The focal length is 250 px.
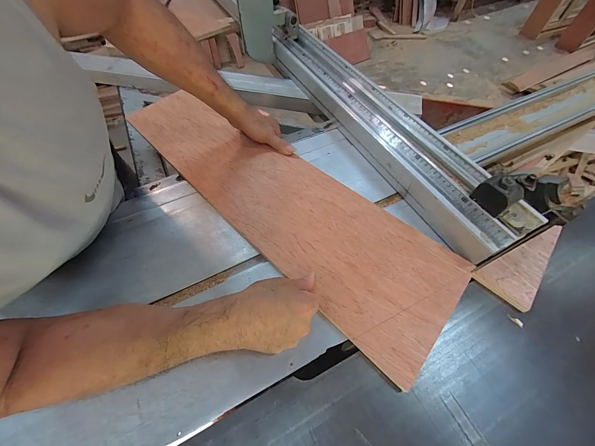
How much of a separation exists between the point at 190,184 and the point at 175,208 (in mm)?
52

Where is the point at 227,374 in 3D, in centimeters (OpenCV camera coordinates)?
(-8.6, 18.7, 31.1)

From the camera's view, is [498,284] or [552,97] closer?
[498,284]

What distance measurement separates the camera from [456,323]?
13.38 inches

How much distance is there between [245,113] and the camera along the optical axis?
465 millimetres

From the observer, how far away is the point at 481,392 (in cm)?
30.0

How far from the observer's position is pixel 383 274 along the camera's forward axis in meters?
0.37

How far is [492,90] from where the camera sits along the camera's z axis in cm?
211.1

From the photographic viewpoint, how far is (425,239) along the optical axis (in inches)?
15.81

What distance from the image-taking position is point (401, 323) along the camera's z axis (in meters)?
0.33

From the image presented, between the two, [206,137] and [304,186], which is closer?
[304,186]

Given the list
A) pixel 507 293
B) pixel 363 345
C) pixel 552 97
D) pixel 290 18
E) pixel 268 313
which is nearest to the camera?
pixel 268 313

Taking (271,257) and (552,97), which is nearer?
(271,257)

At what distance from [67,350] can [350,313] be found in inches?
12.26

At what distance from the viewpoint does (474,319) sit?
0.34 metres

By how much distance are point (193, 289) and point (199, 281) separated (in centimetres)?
1.5

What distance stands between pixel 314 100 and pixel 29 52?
52.5 cm

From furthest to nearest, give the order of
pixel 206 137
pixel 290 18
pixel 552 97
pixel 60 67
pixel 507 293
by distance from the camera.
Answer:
1. pixel 552 97
2. pixel 290 18
3. pixel 206 137
4. pixel 507 293
5. pixel 60 67

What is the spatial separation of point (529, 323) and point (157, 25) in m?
0.63

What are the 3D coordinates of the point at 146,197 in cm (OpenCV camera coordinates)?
(-27.4, -4.6, 46.0)

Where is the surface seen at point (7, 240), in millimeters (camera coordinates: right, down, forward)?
(-225, 13, 196)

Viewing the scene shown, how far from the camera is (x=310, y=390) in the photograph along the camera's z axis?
11.86 inches

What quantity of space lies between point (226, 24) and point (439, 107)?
981 millimetres
